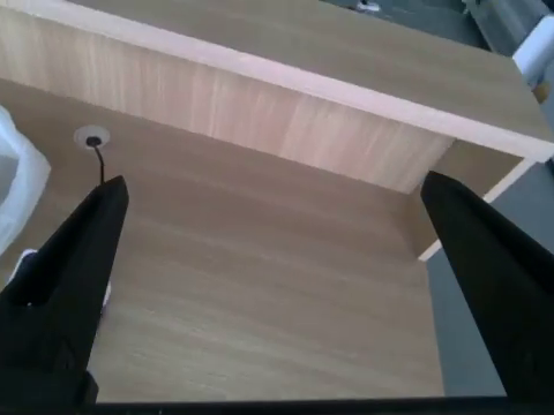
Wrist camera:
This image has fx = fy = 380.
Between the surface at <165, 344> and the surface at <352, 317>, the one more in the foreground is the surface at <165, 344>.
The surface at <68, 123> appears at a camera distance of 60 cm.
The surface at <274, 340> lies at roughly 48 cm from the camera.
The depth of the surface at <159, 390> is 41 cm.
